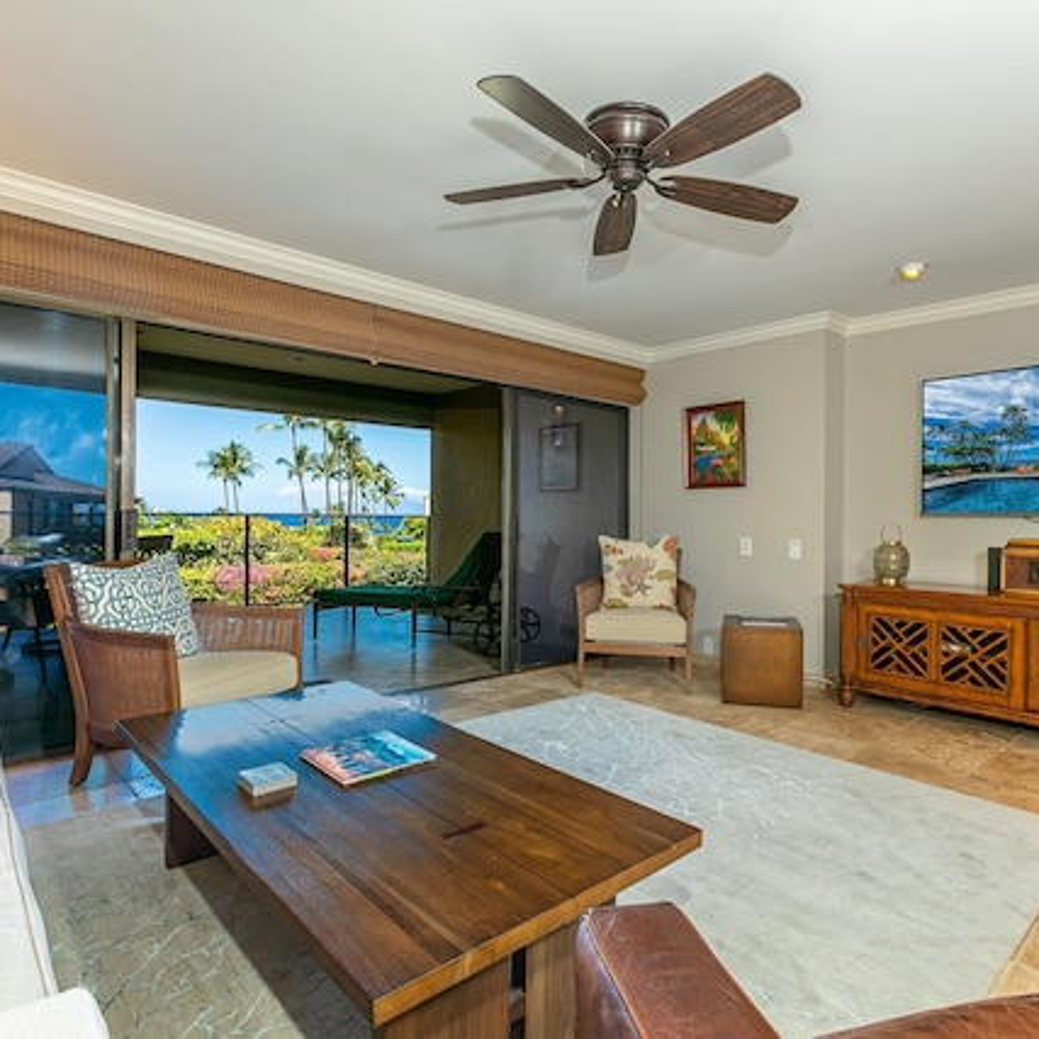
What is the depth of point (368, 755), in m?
1.775
